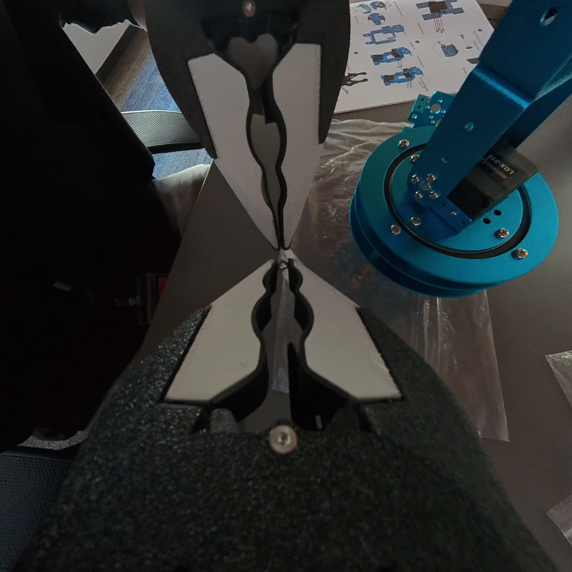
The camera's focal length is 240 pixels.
Operator: Measure the straight-line distance from the spot at <63, 87> to the black servo at <483, 185>. A rough figure will do.
Robot: 0.34m.
Operator: what is distance between the spot at <116, 137> and the spot at <142, 306>
A rough figure will do.
Robot: 0.21m.
Operator: From where this photo was taken, how far away is the spot at <142, 306>? A rough figure will do.
Robot: 0.33m.
Operator: I need the actual distance from the spot at <98, 124> to the spot at <467, 264>, not the on-screen one. A rough figure will do.
Robot: 0.36m.
